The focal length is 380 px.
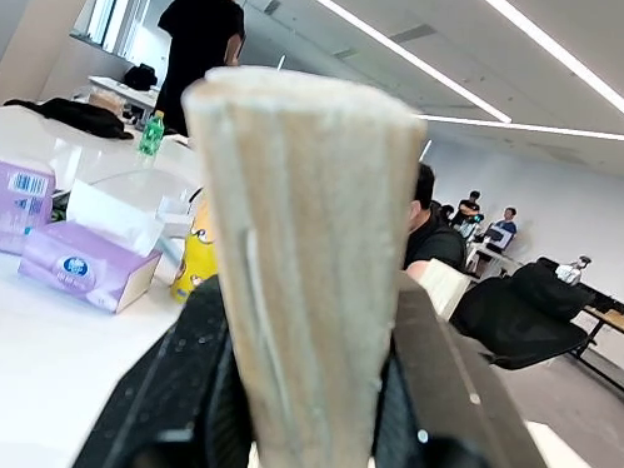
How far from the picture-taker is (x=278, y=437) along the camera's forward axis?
6.5cm

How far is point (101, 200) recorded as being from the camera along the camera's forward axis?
0.459 metres

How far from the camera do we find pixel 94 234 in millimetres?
464

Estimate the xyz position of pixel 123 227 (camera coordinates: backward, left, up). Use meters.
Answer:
(-0.469, 0.236, 0.008)

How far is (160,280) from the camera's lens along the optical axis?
56.6 cm

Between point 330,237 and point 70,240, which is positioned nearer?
point 330,237

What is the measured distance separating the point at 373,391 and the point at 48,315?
1.461 feet

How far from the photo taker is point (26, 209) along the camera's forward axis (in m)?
0.445

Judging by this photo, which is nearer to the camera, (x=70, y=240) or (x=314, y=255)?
(x=314, y=255)

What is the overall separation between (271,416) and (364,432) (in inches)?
0.64

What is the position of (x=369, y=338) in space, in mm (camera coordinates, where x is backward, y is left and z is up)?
(-59, -9, -16)

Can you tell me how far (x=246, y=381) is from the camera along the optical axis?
0.060 metres

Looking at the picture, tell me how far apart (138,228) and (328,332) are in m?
0.468

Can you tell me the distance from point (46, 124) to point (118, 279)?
0.962 metres

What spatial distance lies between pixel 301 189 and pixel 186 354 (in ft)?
0.100

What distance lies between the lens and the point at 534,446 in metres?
0.050

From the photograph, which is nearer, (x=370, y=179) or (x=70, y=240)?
(x=370, y=179)

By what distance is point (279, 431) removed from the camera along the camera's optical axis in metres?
0.065

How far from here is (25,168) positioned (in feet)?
1.412

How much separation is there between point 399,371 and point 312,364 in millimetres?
13

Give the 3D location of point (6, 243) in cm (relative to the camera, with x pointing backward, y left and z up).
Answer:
(-45.0, 36.7, -1.1)
